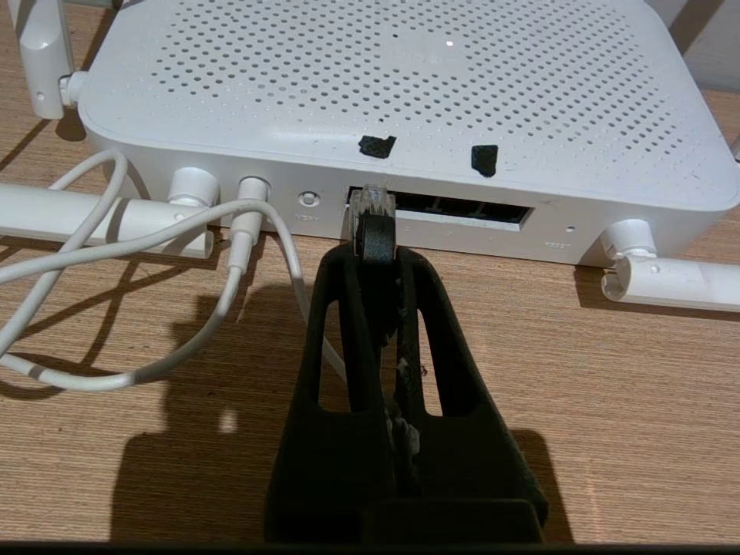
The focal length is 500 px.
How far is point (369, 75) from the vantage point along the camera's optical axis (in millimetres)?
155

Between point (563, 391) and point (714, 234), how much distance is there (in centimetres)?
9.9

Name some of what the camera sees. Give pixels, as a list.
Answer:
- ethernet cable (374, 234)

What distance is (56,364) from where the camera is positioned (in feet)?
0.418

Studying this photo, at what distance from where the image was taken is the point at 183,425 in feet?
0.410

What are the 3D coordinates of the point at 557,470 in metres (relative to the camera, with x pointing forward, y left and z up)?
(0.138, -0.050, -0.052)

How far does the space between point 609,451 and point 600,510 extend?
0.055 feet

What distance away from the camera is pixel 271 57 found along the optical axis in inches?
5.98

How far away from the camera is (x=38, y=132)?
16.7cm

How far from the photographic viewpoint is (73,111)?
0.175 m

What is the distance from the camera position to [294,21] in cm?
16.2

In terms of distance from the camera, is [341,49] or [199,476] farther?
[341,49]

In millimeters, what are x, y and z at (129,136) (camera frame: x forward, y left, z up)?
(129, 65, 38)

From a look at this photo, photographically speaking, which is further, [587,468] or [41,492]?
[587,468]

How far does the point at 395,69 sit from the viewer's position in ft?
0.519

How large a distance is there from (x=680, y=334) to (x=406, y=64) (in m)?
0.124

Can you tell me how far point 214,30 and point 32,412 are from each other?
12.4 centimetres
